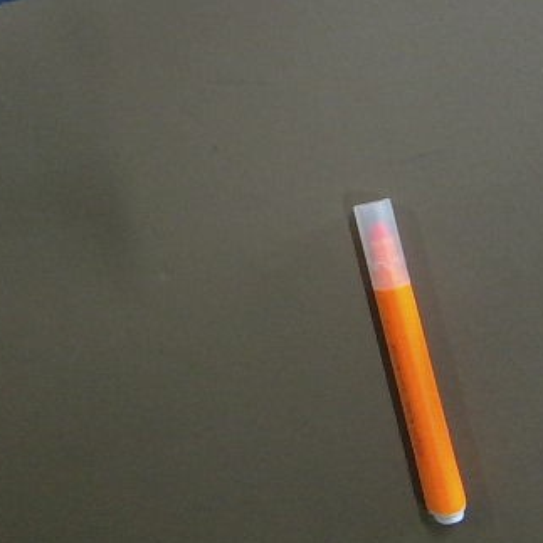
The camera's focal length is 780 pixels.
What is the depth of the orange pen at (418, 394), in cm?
31.3
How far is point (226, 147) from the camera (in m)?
0.332
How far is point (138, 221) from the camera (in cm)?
33.4
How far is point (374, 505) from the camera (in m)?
0.324
